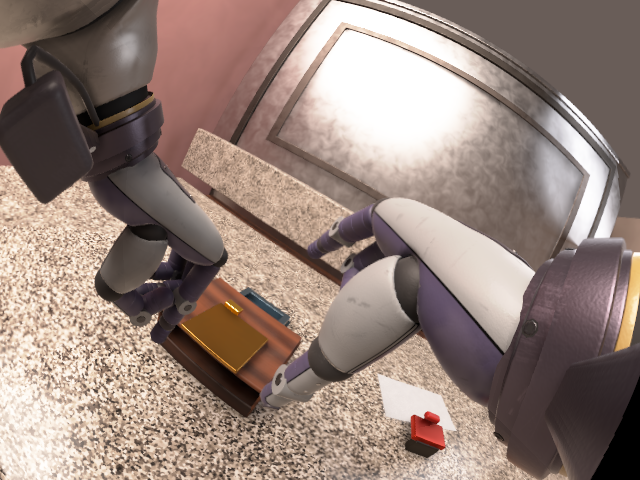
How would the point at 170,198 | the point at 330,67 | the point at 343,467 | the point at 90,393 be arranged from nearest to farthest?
the point at 170,198
the point at 90,393
the point at 343,467
the point at 330,67

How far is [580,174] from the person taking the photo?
2.655 ft

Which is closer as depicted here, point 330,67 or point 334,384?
point 334,384

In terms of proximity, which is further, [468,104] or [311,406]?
[468,104]

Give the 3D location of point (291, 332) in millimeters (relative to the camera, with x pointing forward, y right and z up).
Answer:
(385, -46, -149)

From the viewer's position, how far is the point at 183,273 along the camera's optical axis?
19.9 cm

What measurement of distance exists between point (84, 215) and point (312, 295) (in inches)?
25.97

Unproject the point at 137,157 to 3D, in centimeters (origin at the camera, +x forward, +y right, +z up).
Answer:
(9.9, -9.2, 4.2)

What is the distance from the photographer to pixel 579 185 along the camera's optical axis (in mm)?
820

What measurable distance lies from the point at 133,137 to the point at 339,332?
12.4 cm

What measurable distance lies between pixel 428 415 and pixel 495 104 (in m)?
1.346

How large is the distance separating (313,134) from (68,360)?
1.250m

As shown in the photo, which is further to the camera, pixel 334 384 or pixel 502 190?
pixel 502 190

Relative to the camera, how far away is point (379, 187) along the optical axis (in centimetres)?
113.2

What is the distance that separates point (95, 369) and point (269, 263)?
59.6cm

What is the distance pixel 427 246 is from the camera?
0.252 feet

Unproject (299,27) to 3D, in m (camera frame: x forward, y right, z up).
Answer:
(1.120, -0.123, 1.273)

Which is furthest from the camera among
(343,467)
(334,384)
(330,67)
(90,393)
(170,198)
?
(330,67)

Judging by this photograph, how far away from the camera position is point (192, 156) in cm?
119.0

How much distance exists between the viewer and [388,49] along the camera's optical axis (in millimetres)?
1022

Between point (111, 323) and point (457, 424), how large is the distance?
74.2 cm

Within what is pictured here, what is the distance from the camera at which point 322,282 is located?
0.854 metres

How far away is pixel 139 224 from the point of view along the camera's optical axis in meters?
0.114
